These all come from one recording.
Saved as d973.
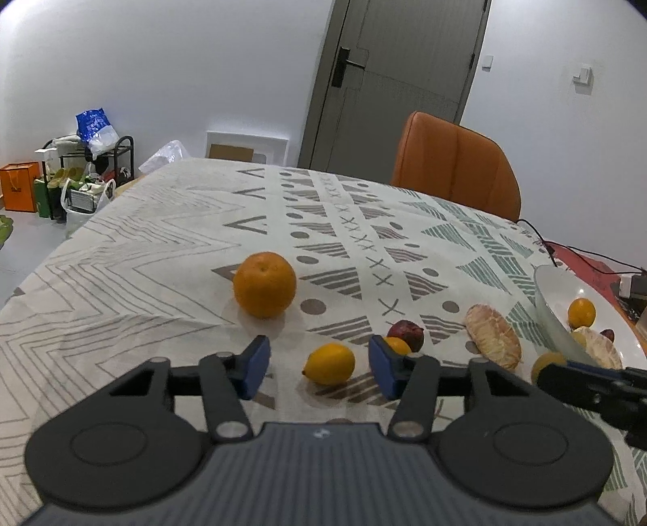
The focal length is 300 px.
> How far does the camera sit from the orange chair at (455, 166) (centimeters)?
77
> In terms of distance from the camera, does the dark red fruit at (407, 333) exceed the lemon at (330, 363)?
Yes
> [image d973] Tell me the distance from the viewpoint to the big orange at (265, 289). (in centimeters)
18
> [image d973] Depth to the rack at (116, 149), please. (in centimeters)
124
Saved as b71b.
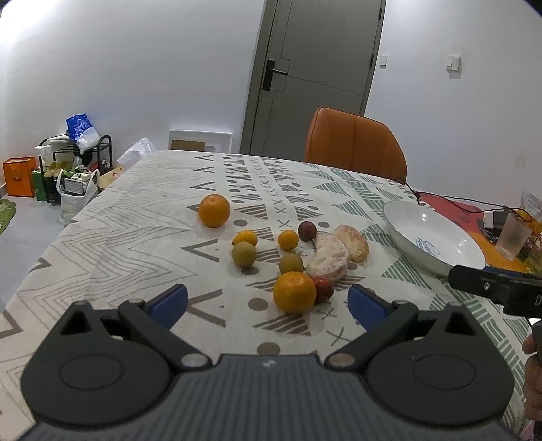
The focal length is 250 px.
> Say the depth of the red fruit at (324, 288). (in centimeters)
23
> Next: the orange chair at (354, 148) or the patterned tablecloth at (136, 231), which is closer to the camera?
patterned tablecloth
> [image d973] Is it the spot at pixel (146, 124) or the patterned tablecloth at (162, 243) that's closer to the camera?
patterned tablecloth at (162, 243)
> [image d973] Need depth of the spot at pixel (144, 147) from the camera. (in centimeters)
144
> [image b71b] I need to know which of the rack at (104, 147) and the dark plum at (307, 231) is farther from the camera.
rack
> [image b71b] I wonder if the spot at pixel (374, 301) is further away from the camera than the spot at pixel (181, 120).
No
